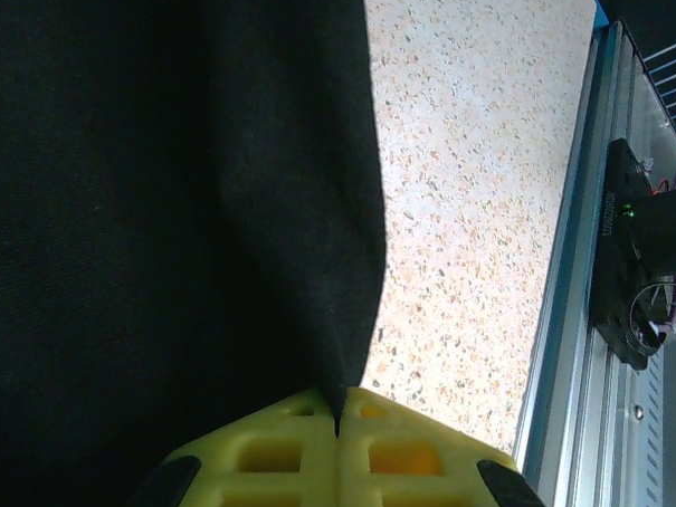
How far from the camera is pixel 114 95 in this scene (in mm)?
113

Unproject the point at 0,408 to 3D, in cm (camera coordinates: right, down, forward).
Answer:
(-6.5, 3.0, 8.2)

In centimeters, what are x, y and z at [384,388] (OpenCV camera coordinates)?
(1.7, 4.9, 15.7)

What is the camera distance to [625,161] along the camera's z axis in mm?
373

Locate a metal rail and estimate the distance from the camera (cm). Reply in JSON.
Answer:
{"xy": [583, 321], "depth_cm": 27.7}

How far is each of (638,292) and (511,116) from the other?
16.2cm

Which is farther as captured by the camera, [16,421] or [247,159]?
[247,159]

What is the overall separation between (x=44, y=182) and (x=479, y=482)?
0.105 metres

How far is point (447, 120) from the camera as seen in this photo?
220mm

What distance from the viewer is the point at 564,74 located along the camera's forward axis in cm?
34.7

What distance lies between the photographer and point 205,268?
116mm

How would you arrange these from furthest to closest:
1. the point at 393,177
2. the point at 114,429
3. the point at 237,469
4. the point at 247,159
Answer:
the point at 393,177
the point at 247,159
the point at 114,429
the point at 237,469

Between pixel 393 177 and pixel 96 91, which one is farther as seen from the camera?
pixel 393 177

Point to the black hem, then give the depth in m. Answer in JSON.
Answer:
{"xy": [343, 376], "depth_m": 0.091}

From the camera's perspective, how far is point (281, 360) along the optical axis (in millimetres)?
111

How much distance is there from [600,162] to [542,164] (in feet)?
0.378

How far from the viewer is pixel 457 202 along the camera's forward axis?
211 millimetres

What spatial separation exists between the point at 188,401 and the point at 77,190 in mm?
57

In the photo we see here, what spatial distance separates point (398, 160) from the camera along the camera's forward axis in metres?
0.188
